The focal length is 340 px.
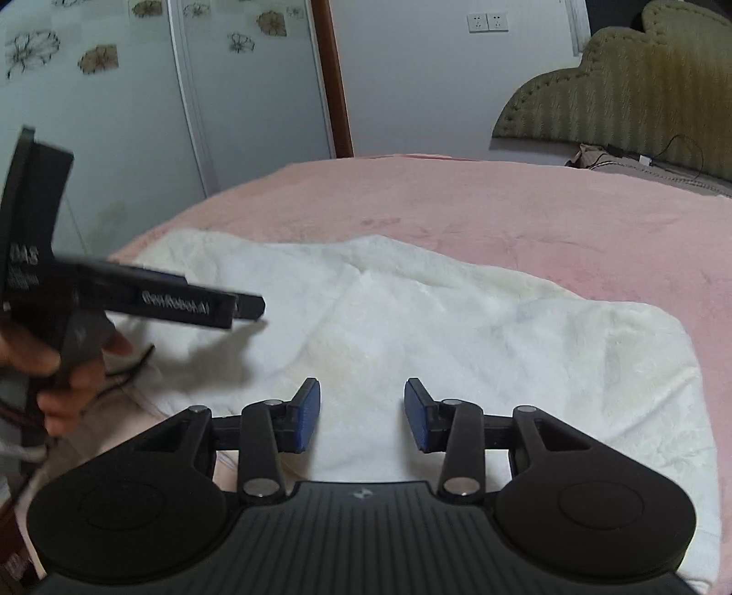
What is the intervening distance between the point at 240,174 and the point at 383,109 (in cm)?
81.1

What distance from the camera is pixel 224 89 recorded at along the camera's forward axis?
0.995 meters

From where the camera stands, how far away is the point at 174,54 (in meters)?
0.748

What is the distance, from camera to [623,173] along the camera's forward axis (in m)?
0.774

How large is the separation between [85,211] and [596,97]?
5.939 ft

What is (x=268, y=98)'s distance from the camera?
1.194m

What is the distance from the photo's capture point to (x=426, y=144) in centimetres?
149.5

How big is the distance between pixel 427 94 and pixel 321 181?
105.4cm

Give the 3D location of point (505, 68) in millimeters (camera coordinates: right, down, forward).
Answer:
(579, -1056, 1096)

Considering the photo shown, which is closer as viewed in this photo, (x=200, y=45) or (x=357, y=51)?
(x=200, y=45)

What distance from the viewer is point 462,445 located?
0.075 m

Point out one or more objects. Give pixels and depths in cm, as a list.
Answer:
- flower-printed wardrobe (137, 92): 68.8 cm

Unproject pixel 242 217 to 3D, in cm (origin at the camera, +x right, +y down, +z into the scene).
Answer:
(-23.4, -17.8, 57.6)

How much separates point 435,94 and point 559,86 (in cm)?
57.9

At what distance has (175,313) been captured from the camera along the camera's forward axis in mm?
177

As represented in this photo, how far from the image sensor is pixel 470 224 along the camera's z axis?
43.2cm

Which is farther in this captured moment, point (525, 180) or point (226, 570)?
point (525, 180)

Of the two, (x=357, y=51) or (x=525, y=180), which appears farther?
(x=357, y=51)
